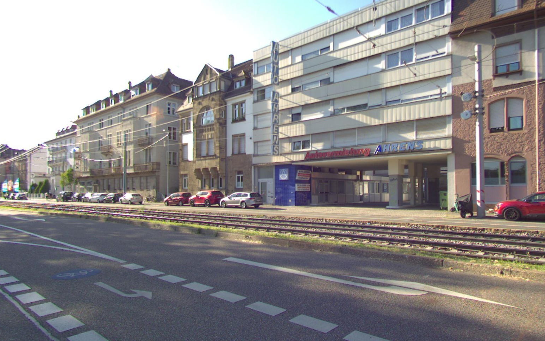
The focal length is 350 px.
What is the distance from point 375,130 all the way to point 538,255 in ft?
67.6

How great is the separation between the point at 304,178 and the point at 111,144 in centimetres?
4145

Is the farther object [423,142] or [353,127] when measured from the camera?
[353,127]

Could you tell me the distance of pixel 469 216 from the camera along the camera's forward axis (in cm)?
2039

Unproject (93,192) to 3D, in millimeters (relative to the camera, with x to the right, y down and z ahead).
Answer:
(-33191, 3911, 65486)

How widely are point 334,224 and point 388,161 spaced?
16.2m

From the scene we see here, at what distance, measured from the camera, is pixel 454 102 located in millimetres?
23991

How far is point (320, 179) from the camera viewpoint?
119ft

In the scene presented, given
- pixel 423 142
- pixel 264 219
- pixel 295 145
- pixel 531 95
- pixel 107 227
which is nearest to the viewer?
pixel 107 227

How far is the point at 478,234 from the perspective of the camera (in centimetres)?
1169

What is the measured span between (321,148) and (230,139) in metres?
12.5

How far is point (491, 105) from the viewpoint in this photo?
2266 centimetres

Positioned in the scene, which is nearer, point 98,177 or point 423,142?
point 423,142

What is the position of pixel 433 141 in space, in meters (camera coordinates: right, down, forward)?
(11.36, -1.95, 24.69)

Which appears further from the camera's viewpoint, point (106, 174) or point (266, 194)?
point (106, 174)

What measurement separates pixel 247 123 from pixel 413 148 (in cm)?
1835

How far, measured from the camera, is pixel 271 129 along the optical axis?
33.7 meters

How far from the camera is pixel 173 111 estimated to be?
54.2 m

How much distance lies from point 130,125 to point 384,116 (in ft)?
135

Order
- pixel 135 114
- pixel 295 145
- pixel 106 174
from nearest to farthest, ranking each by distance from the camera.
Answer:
1. pixel 295 145
2. pixel 135 114
3. pixel 106 174

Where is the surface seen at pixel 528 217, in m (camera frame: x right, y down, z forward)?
(12.74, 2.25, 17.22)

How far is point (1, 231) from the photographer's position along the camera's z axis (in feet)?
40.9

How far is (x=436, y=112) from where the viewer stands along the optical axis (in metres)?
24.7
